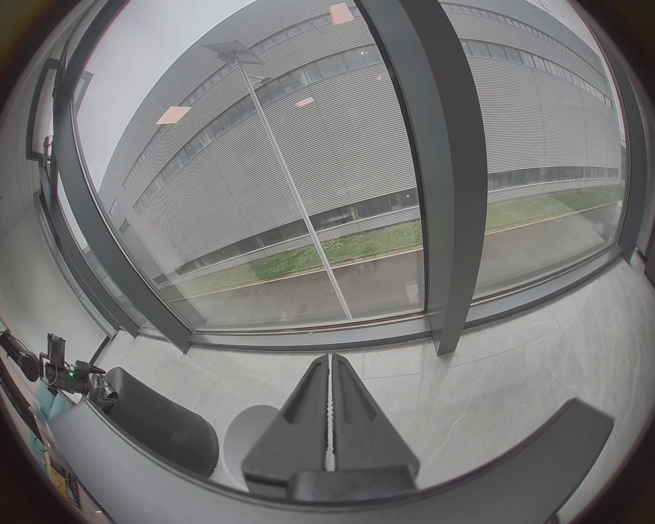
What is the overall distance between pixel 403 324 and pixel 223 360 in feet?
3.026

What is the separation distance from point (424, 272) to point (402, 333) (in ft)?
0.794

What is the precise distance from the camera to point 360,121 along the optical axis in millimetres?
322

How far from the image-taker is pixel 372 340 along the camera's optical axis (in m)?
0.617

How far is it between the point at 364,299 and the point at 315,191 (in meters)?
0.401

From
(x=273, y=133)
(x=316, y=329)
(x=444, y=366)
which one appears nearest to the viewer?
(x=273, y=133)

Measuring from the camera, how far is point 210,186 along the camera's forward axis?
1.477 ft

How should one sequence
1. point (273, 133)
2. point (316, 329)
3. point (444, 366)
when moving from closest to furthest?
point (273, 133)
point (444, 366)
point (316, 329)

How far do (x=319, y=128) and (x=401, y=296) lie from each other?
0.565 m

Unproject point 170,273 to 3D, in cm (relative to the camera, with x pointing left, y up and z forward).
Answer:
(79.9, -5.2, 71.9)

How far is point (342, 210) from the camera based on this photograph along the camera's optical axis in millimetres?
454

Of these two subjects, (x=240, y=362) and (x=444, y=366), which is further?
(x=240, y=362)

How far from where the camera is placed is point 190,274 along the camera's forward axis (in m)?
0.695

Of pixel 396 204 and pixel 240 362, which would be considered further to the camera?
pixel 240 362

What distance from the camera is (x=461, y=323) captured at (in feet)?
1.305

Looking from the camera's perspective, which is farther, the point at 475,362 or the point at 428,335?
the point at 428,335

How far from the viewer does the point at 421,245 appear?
473 millimetres

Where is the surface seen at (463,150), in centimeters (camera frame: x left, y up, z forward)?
(-19.7, 16.2, 18.9)

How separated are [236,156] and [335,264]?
424mm

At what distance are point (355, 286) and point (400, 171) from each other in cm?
37.9

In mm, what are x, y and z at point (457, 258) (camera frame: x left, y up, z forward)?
(-248, 8, 292)

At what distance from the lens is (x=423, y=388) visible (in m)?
0.443

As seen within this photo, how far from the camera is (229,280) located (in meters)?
0.671
